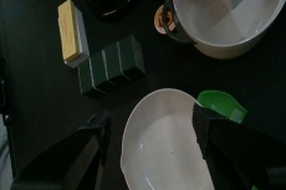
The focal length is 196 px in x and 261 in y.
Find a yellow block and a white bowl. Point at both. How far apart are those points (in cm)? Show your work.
Yellow block: pixel (71, 34), depth ≈ 31.2 cm
White bowl: pixel (169, 173), depth ≈ 25.1 cm
Gap in the image plane ≈ 21.0 cm
Depth gap = 31.2 − 25.1 = 6.1 cm
Total distance = √(gap in the image plane² + depth gap²) = √(21.0² + 6.1²) = 21.9 cm
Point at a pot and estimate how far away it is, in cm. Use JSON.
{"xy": [238, 29], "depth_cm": 25.0}
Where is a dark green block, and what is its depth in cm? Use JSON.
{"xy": [113, 66], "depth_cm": 26.8}
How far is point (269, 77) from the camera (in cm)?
23.2
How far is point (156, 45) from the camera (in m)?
0.292
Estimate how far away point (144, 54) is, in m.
0.296
